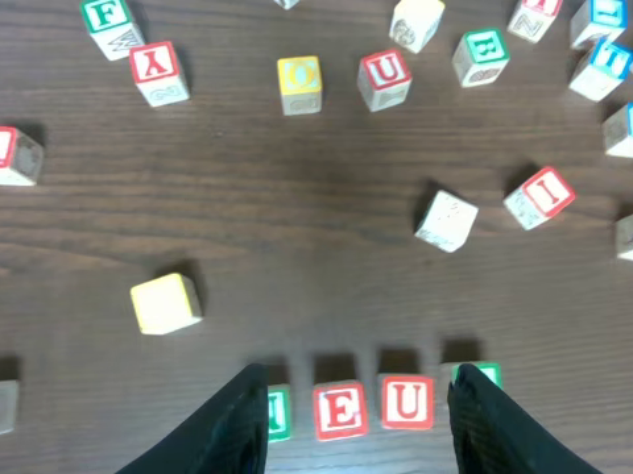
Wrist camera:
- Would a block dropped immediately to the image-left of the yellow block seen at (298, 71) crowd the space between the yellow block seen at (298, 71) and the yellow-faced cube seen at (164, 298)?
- yes
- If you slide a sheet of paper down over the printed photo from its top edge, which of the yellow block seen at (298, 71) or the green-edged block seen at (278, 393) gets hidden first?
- the yellow block
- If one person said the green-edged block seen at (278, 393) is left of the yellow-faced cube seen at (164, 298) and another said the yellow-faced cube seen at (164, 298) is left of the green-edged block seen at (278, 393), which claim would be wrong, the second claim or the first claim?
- the first claim
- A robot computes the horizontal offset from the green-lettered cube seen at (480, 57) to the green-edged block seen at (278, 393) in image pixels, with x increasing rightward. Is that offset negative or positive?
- negative
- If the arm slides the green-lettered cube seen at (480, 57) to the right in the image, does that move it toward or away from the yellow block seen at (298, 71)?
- away from
